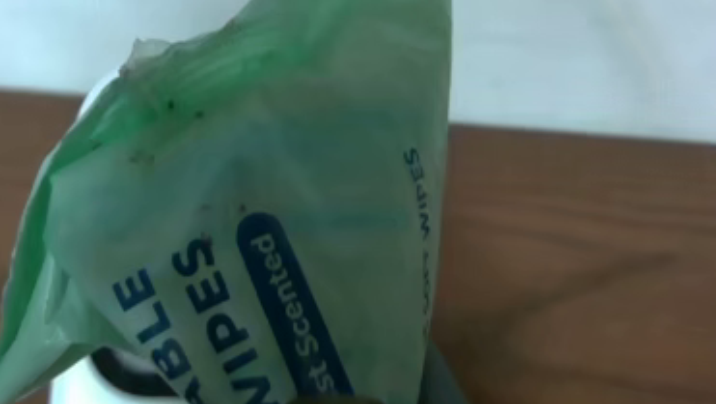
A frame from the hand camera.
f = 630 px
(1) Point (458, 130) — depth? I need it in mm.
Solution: about 302 millimeters
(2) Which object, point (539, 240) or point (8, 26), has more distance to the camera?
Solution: point (539, 240)
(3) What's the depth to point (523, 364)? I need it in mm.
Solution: about 245 millimeters
